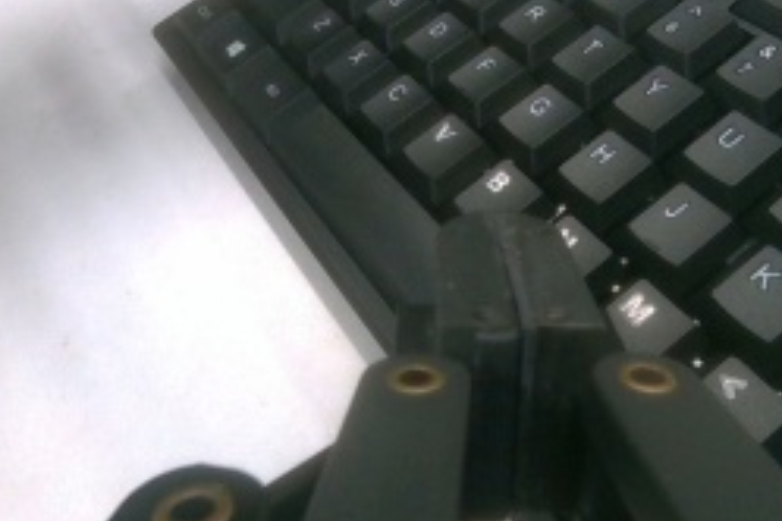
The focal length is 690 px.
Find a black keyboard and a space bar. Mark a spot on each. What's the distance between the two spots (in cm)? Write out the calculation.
Black keyboard: at (513, 42), depth ≈ 15.9 cm
Space bar: at (381, 224), depth ≈ 14.1 cm
Offset in the image plane ≈ 5.2 cm
Depth offset = 15.9 − 14.1 = 1.8 cm
Distance = √(offset in the image plane² + depth offset²) = √(5.2² + 1.8²) = 5.5 cm
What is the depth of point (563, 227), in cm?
12.8
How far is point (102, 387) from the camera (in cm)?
15.7
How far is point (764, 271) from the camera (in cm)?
11.2
